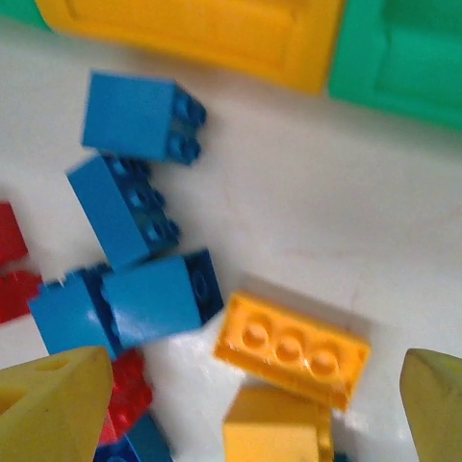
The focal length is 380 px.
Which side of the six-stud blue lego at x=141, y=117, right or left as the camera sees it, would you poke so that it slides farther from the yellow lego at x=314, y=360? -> right
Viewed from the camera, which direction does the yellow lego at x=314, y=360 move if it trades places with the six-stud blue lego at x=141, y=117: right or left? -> left
